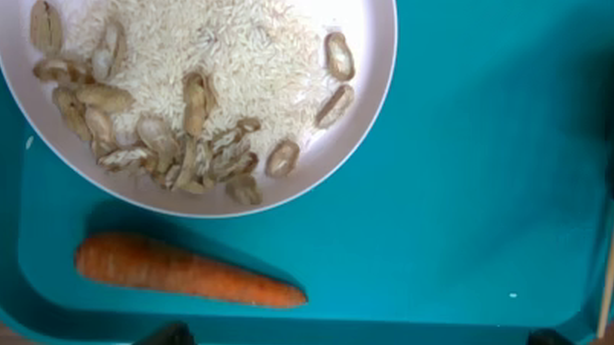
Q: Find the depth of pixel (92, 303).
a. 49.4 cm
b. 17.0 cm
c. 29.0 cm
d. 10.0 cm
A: c. 29.0 cm
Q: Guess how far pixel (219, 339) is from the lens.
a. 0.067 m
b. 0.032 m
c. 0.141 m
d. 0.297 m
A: d. 0.297 m
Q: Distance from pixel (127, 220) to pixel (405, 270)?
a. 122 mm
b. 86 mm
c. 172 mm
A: c. 172 mm
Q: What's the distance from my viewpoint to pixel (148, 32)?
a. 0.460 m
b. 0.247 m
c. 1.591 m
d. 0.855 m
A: b. 0.247 m
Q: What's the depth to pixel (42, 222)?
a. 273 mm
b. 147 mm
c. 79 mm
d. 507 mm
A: a. 273 mm
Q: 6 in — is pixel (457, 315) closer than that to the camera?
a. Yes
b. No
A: b. No
